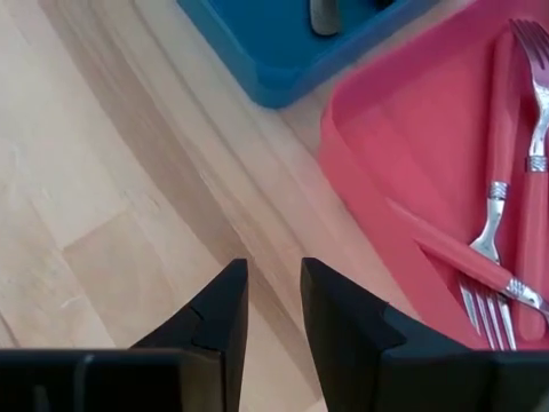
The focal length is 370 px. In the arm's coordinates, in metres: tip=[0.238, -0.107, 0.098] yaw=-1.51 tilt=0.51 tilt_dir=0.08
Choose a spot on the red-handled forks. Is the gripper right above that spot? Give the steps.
Red-handled forks: pixel (527, 218)
Going straight down, the gripper lands at: (264, 268)
Gap right in the image ≈ 0.149 m
Gap up in the image ≈ 0.029 m
Image right, in the arm's axes = (cos(yaw), sin(yaw)) = (cos(-1.51), sin(-1.51)) = (0.061, -0.998)
Image up, in the arm's axes = (-sin(yaw), cos(yaw)) = (0.998, 0.061)
Move = gap right · image right + gap up · image up = 0.149 · (0.061, -0.998) + 0.029 · (0.998, 0.061) = (0.038, -0.147) m
Goal = tip + move = (0.238, -0.107) + (0.038, -0.147) = (0.276, -0.254) m
Distance to move = √(0.038² + (-0.147)²) = 0.152 m
Lined up (within 0.02 m)? 0.152 ≥ 0.02, so no
